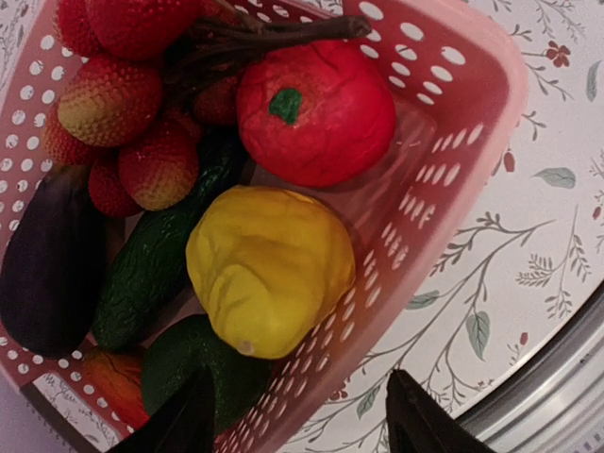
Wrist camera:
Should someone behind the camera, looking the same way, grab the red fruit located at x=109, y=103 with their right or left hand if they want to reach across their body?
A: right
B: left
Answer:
A
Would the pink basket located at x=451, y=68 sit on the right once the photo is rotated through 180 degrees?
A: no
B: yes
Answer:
A
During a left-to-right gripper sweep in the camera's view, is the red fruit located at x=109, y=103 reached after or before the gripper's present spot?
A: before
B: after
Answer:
A
